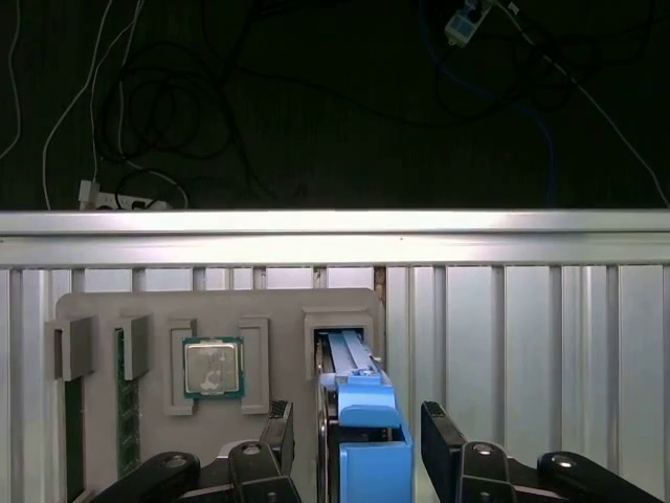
Question: If the arm adds an item to the left end of the row formed by the disk at column 372, row 441 and the processor at column 211, row 367, which one does it go next to, the disk at column 372, row 441 or the processor at column 211, row 367?
A. the disk
B. the processor
Answer: B. the processor

Question: With one ping from a sonar on the camera, would it pick up the echo off the disk at column 372, row 441 after the one off the processor at column 211, row 367?
A. no
B. yes
Answer: A. no

Question: For an observer way out past the disk at column 372, row 441 and the processor at column 211, row 367, facing the camera, which would be the foreground object, the disk at column 372, row 441 or the processor at column 211, row 367?
A. the processor
B. the disk
Answer: A. the processor

Question: Measuring how far the disk at column 372, row 441 is from the processor at column 211, row 367, with the tape's end hooked on the disk at column 372, row 441, which way does the tape run across the photo: right or left?
A. right
B. left
Answer: B. left

